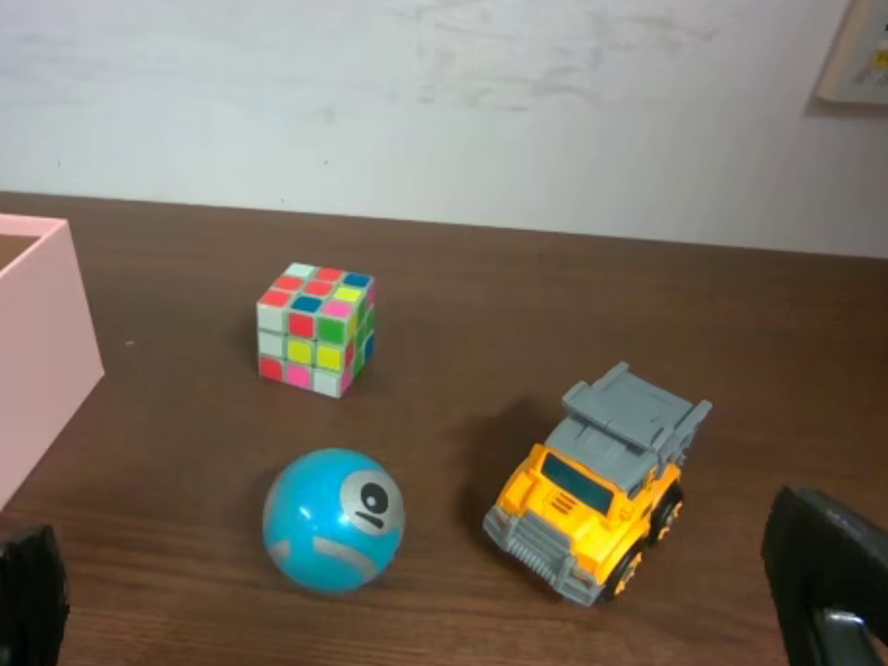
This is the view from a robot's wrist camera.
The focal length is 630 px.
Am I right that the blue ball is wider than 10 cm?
No

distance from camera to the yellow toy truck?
Somewhere near 25.2 cm.

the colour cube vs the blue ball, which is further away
The colour cube lies farther out.

